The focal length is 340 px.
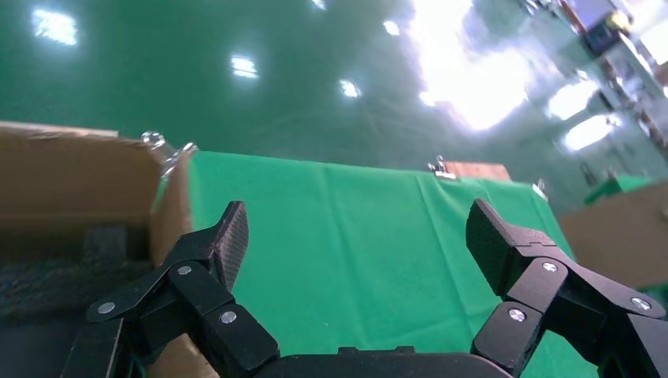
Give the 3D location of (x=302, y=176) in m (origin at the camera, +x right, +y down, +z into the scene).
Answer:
(-0.056, -0.028, 0.588)

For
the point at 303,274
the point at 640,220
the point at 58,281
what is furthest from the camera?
the point at 640,220

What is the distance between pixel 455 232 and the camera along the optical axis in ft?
2.442

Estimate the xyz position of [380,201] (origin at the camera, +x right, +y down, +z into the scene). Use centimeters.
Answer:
(8.7, 1.7, 66.3)

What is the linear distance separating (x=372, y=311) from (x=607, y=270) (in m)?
1.481

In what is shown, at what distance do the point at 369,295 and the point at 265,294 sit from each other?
0.184 metres

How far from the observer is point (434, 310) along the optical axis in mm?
626

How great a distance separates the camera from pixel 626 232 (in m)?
1.437

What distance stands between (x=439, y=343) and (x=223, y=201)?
0.444m

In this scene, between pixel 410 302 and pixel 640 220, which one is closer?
pixel 410 302

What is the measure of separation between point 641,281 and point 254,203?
1.675 meters

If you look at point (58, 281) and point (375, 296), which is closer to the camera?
point (58, 281)

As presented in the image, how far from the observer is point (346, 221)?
60.2cm

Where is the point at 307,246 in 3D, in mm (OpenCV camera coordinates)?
(-43, 85, 542)

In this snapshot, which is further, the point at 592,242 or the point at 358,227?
the point at 592,242

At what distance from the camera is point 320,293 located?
20.63 inches

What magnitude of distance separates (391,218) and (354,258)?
127mm

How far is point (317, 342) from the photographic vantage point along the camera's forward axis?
49.3 centimetres

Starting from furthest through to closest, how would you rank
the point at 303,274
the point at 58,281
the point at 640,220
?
the point at 640,220
the point at 303,274
the point at 58,281

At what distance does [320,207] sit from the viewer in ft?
1.914

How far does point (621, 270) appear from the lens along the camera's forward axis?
1.453 meters

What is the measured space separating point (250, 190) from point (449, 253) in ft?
1.405

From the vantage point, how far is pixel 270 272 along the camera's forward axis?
0.490 meters
